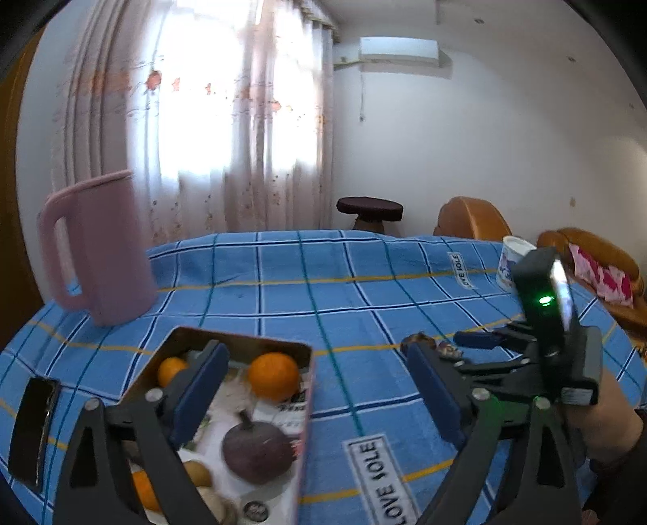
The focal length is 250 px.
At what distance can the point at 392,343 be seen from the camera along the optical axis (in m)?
0.281

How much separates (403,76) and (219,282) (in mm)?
2694

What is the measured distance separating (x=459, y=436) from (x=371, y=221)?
2.145 metres

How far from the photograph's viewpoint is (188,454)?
0.142 meters

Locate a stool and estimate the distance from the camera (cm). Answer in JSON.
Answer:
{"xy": [370, 210], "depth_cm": 200.8}

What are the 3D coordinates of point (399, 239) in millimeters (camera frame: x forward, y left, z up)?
(458, -162, 71)

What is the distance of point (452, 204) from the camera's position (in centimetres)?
154.8

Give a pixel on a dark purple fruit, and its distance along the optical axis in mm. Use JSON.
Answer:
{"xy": [256, 450], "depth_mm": 122}

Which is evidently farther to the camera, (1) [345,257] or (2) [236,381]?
(1) [345,257]

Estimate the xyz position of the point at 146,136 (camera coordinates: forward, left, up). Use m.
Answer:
(0.695, 0.681, 0.560)

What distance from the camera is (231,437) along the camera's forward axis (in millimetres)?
130

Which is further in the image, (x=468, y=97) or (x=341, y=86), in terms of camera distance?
(x=341, y=86)

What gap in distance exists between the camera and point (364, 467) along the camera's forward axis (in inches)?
5.78

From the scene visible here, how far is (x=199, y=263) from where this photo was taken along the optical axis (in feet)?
1.306

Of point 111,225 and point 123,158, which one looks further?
point 123,158

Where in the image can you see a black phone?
(34,428)

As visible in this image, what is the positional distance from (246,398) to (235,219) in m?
1.316

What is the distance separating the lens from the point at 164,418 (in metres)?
0.061

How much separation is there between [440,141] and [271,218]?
183.0 cm

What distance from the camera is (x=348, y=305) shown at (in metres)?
0.352
